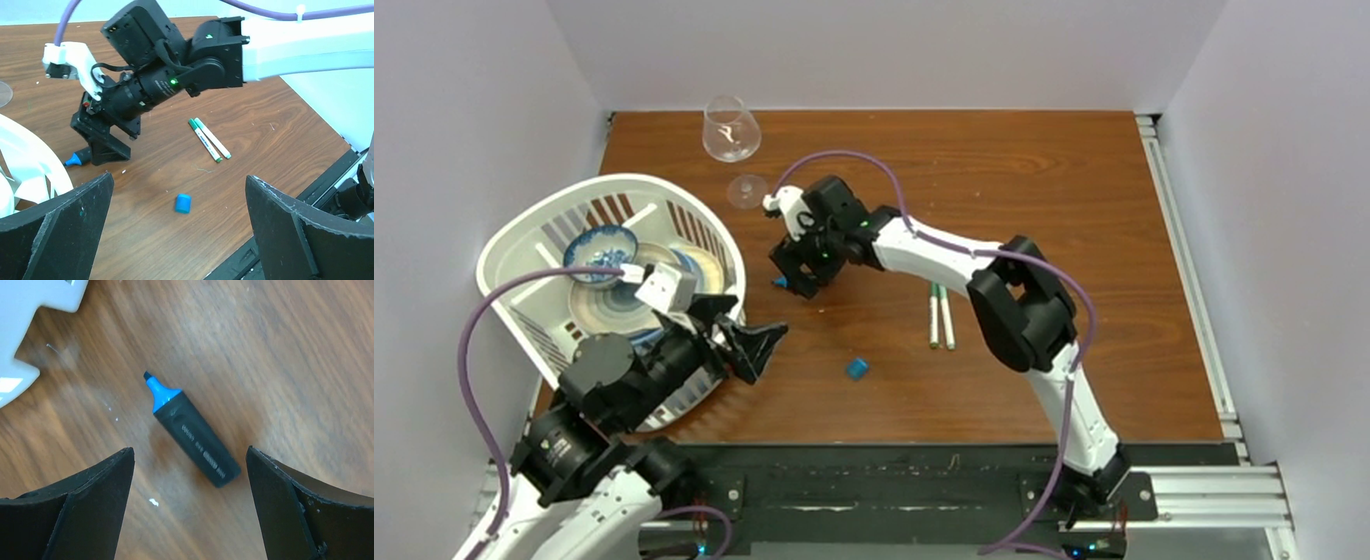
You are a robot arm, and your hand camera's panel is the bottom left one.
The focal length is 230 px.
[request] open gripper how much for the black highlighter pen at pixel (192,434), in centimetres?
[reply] About 2.6 centimetres, judging by the image.
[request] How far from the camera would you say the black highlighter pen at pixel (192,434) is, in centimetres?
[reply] About 16.1 centimetres.
